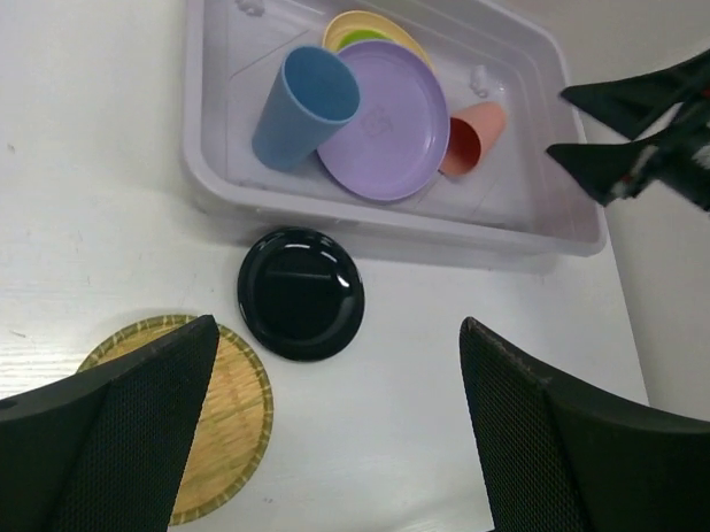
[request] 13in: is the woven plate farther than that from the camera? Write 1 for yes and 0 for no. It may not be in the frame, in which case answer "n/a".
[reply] 1
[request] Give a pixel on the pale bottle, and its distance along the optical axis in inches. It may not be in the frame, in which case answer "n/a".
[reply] n/a
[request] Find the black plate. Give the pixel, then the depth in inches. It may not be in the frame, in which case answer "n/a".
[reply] column 301, row 293, 19.6in
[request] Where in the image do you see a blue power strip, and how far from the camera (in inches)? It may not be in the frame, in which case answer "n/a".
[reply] n/a
